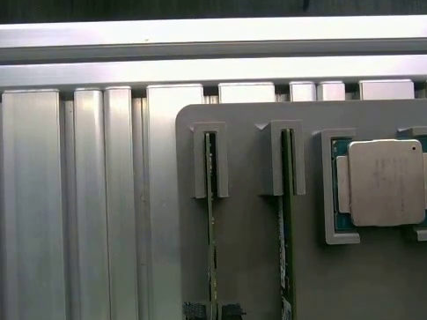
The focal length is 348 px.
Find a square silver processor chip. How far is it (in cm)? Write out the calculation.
Position in the image: (387, 182)
Endpoints: (384, 139), (388, 226)
Apparent size = sqrt((388 - 384)^2 + (226 - 139)^2) = 87 px
Actual size: about 4.3 cm
Depth = focal length * actual size / apparent size = 348 * 4.3 / 87 = 17.2 cm
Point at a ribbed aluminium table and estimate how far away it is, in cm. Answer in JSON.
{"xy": [29, 233], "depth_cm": 18.7}
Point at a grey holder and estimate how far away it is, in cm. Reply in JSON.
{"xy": [372, 296], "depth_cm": 18.4}
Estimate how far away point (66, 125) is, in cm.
19.2
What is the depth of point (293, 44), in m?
0.20
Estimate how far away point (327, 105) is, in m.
0.19
